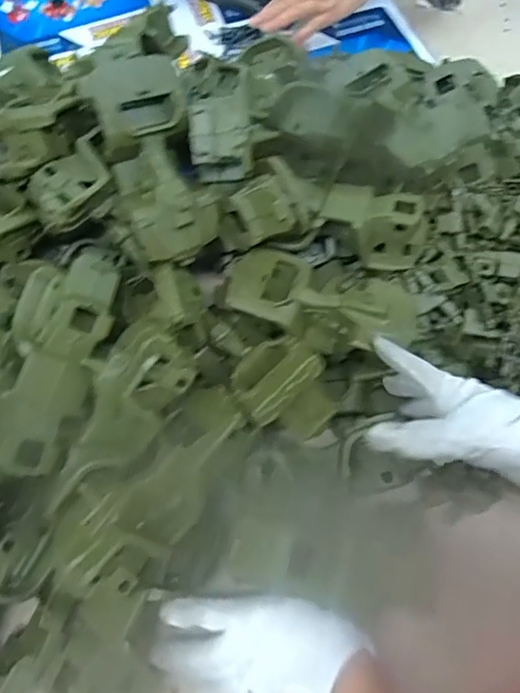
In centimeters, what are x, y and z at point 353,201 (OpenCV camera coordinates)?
(9.2, -14.7, 54.7)

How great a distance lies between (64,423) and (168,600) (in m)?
0.16

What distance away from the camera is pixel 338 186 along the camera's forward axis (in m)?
0.56

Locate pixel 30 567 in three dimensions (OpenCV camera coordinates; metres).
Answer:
(-0.195, 0.182, 0.514)

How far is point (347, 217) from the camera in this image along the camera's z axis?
0.53 meters

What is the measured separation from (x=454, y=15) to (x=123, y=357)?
74.4 centimetres

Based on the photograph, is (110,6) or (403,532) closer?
(403,532)

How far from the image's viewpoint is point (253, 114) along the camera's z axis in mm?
564

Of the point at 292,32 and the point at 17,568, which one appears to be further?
the point at 292,32

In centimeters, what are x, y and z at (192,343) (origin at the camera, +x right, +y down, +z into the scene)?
(-6.5, -0.7, 54.8)

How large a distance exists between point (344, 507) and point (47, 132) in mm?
421

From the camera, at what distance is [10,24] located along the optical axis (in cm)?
85.0

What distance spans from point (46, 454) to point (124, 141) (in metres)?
0.27

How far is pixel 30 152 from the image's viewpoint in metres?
0.47

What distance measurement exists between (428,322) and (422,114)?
0.21 m

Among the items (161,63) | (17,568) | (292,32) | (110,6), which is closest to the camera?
(161,63)

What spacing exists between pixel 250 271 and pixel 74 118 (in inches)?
8.58

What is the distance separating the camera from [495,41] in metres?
0.80

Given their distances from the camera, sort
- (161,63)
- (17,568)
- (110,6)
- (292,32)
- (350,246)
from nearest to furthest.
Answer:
(161,63), (17,568), (350,246), (292,32), (110,6)

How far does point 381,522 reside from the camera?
532 mm

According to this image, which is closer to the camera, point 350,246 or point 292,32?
point 350,246

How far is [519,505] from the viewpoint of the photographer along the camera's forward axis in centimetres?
53.7

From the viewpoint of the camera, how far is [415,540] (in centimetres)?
53.2
